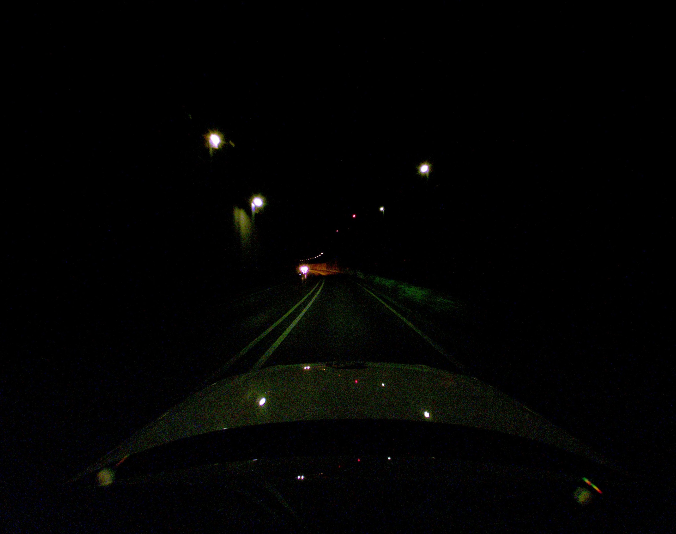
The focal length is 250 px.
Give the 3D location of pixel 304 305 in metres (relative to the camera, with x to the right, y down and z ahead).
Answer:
(-1.46, 1.50, 9.62)

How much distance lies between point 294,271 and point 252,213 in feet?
78.5

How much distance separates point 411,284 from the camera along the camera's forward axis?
9.77 m

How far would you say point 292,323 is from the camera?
21.7 feet

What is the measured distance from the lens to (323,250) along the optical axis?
54.9 meters

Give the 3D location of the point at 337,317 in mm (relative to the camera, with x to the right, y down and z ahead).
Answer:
(-140, 1501, 7330)

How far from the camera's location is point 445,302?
654 centimetres

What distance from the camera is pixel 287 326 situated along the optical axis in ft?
20.6

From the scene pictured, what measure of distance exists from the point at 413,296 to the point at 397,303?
2.49ft

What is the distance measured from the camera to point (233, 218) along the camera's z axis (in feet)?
56.3

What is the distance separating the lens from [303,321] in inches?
270

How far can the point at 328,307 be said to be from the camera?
9.20 m

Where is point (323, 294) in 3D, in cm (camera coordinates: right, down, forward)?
(-105, 156, 1372)

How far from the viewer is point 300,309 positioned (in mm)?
8766
